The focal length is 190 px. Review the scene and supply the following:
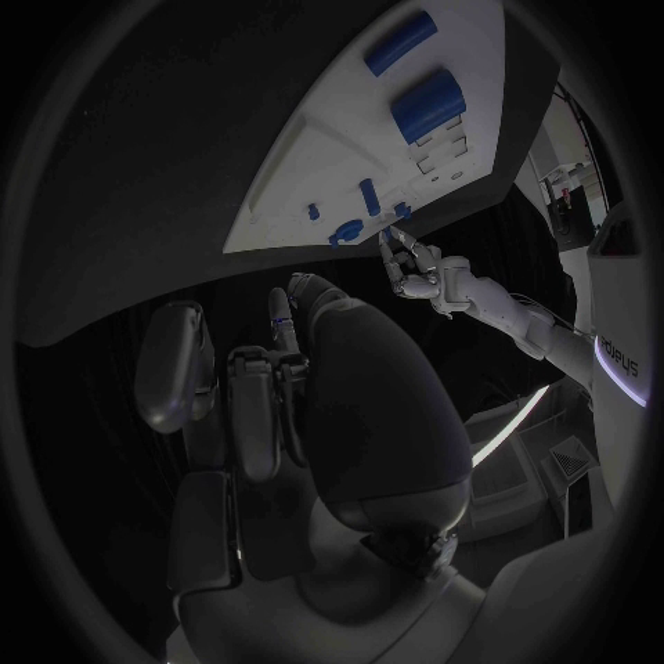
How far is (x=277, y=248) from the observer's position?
33.9 centimetres

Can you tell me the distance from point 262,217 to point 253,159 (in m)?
0.085

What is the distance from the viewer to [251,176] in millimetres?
153

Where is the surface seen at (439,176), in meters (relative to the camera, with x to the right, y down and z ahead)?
(0.187, -0.208, 0.236)

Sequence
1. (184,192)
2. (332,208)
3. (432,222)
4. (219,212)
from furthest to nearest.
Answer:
(432,222) → (332,208) → (219,212) → (184,192)

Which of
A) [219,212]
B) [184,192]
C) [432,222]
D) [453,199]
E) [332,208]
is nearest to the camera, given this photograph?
[184,192]

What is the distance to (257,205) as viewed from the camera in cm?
16.7

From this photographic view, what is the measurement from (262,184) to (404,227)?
0.466m

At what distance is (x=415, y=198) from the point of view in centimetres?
31.1

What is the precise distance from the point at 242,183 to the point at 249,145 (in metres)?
0.041

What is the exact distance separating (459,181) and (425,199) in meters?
0.082

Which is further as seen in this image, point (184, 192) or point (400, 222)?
point (400, 222)

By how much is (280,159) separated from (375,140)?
0.331 feet

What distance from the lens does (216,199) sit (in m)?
0.158

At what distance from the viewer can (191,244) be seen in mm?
199

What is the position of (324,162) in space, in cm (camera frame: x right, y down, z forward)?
(-0.3, -12.8, 14.9)

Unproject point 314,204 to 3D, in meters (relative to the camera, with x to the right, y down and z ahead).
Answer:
(-0.016, -0.129, 0.213)

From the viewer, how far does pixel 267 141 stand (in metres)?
0.125

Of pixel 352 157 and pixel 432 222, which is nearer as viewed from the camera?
pixel 352 157

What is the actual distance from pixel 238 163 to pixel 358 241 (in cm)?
39.0

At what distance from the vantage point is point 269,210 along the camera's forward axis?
7.33 inches

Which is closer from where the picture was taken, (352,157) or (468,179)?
(352,157)

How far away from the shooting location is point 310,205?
0.210 m
